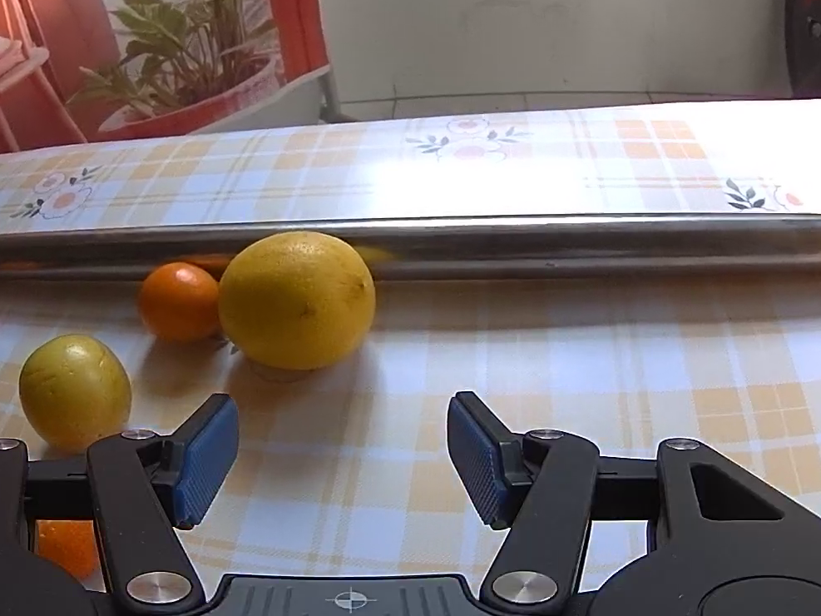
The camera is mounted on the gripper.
the yellow-green fruit @ 295,295 measured width = 2.3 inches
camera range to the small orange @ 180,295 = 10.1 inches
the yellow-green fruit @ 295,295 camera range = 8.7 inches
